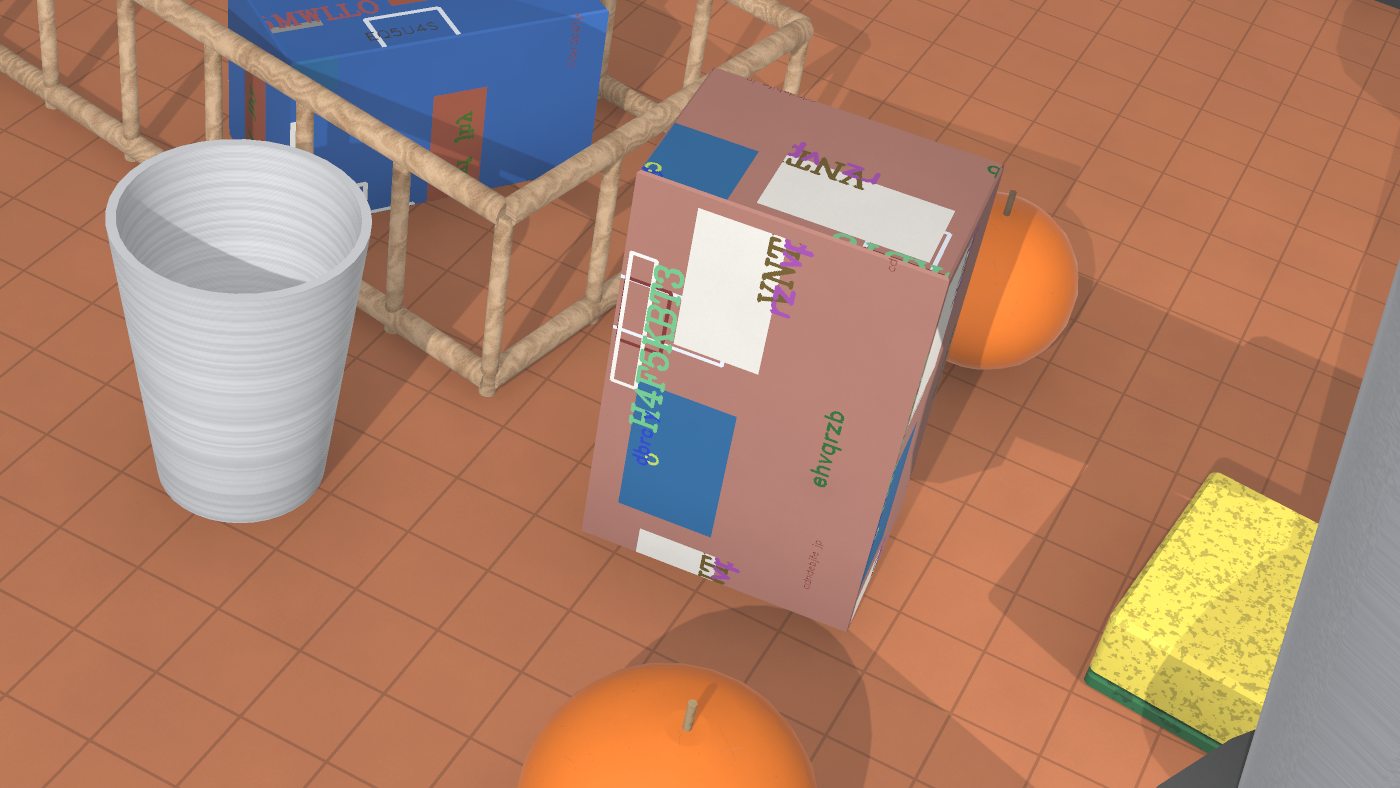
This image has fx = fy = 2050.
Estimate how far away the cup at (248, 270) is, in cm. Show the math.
Real size ≈ 12.1 cm
Edge pixels: (221, 140), (298, 506)
Apparent size = √((298 − 221)² + (506 − 140)²) = 374 px
Distance from the camera = focal length × real size ÷ apparent size = 2050 × 12.1 ÷ 374 = 66.3 cm
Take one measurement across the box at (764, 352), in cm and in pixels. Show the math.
Real size ≈ 16.2 cm
Edge pixels: (698, 575), (838, 109)
Apparent size = √((838 − 698)² + (575 − 109)²) = 487 px
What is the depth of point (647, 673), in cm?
55.4
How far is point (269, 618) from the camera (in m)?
0.64
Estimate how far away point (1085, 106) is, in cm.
92.7
